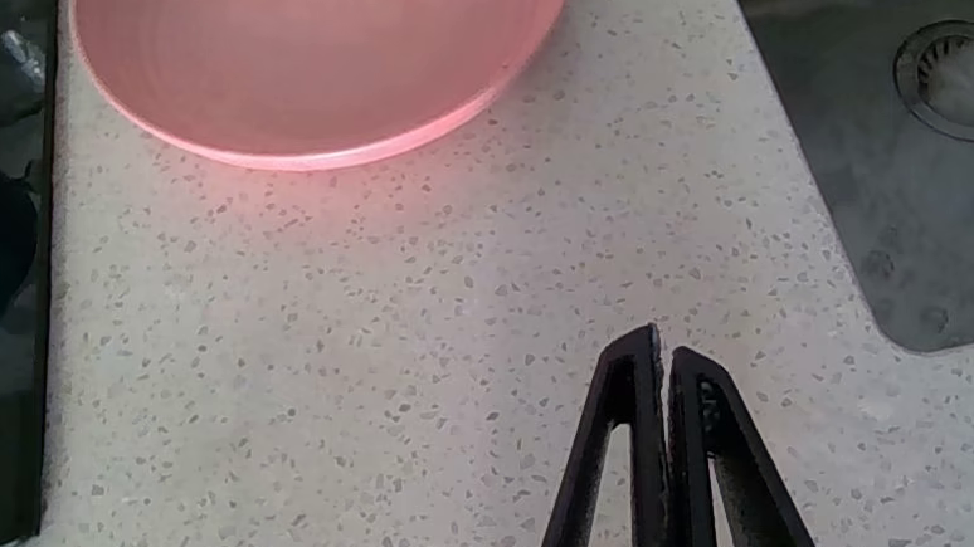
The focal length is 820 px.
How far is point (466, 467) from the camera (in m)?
0.269
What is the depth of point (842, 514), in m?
0.259
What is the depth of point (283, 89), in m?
0.331
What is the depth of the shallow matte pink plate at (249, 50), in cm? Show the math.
Actual size ≈ 17.4 cm
Edge pixels: (81, 50), (535, 50)
Size in the image = 535 - 81 = 454 px
Depth = focal length × actual size / size in the image = 820 × 17.4 / 454 = 31.4 cm
